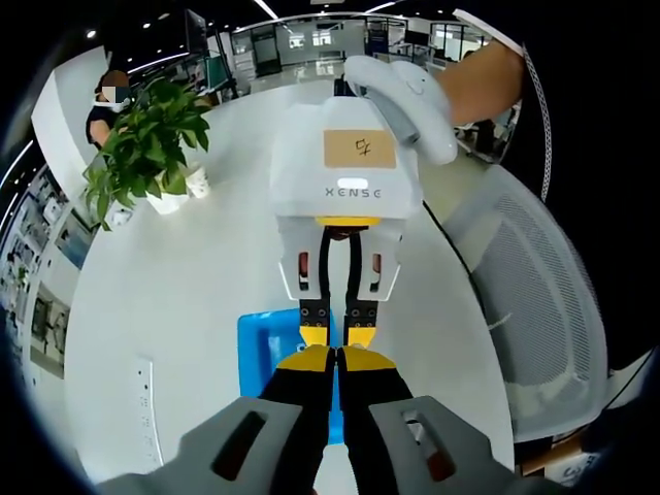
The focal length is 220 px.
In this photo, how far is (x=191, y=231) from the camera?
16.36 inches

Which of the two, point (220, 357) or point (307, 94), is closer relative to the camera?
point (220, 357)

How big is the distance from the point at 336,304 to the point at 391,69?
288 millimetres

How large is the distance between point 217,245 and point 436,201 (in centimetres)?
145.3

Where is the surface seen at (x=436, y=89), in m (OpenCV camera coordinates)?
(0.040, -0.063, 0.062)

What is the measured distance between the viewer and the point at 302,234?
14.3 cm

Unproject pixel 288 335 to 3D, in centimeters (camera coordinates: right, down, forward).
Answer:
(-6.5, 12.1, 28.0)

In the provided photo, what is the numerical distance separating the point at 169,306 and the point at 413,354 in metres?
0.418

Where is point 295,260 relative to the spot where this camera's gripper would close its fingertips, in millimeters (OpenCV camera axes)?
(-31, -50, 32)

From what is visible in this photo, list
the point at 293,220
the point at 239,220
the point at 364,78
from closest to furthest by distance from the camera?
1. the point at 364,78
2. the point at 293,220
3. the point at 239,220

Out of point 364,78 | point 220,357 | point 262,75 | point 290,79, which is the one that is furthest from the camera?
point 262,75

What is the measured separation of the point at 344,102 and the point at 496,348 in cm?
39.2

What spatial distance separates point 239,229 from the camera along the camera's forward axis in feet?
1.328

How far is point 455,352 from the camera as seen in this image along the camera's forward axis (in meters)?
0.248

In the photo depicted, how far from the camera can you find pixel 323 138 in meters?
0.071

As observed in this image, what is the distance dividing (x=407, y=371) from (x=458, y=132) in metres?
2.378

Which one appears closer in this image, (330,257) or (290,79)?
(330,257)

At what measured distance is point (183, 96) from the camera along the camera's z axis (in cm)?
29.0

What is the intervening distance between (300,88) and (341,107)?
1.408 m

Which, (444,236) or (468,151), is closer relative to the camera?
(444,236)

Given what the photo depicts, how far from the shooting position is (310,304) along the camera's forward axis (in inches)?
6.00

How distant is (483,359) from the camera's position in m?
0.233

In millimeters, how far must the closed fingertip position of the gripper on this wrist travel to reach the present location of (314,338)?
44

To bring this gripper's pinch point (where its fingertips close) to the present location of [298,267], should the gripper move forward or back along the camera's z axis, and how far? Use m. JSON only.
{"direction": "forward", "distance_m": 0.033}

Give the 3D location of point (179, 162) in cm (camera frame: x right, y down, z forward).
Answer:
(-33.9, -18.8, 36.1)

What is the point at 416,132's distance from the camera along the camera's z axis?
75mm

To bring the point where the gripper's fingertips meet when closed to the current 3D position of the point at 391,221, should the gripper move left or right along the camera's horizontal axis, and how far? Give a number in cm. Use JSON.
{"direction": "right", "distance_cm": 3.4}
